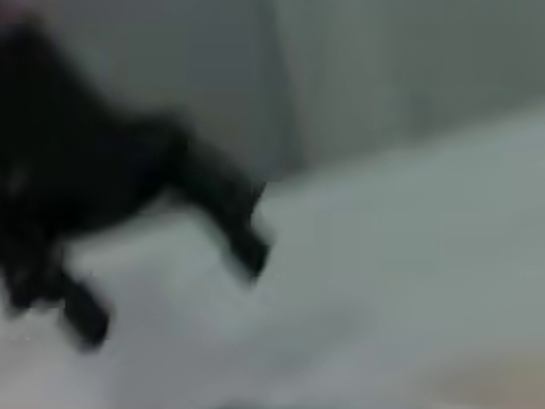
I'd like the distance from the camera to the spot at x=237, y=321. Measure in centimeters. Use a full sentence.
From the lens, the spot at x=237, y=321 is about 62.1 centimeters away.
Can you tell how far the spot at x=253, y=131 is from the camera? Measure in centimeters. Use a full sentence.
From where the picture was taken, the spot at x=253, y=131 is about 178.2 centimeters away.
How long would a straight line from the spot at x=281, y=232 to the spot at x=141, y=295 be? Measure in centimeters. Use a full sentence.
The 3D distance between the spot at x=281, y=232 and the spot at x=141, y=295 comes to 9.0 centimeters.
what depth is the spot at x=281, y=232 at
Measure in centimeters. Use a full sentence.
The spot at x=281, y=232 is at a depth of 70.9 centimeters.
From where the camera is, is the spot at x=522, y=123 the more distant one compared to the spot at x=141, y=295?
yes
